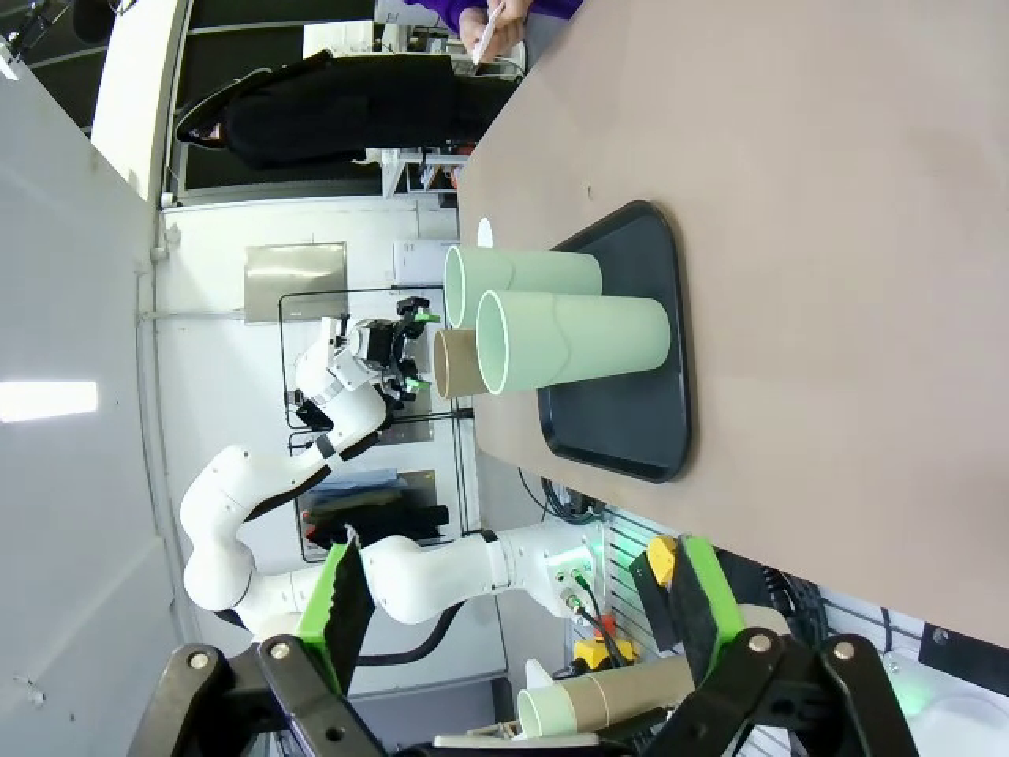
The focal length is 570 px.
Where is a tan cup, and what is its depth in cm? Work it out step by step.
Location: (457, 369)
Edges: (451, 329), (462, 395)
Size in the image = √((462 − 451)² + (395 − 329)²) = 67 px
Actual size ≈ 7.8 cm
Depth = focal length × actual size / size in the image = 570 × 7.8 / 67 = 66.4 cm
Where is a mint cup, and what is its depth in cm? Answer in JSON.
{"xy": [541, 339], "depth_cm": 44.5}
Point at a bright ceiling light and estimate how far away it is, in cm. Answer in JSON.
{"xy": [26, 401], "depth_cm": 195.1}
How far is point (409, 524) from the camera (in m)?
4.110
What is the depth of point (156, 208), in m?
3.591
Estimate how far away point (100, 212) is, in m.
2.641
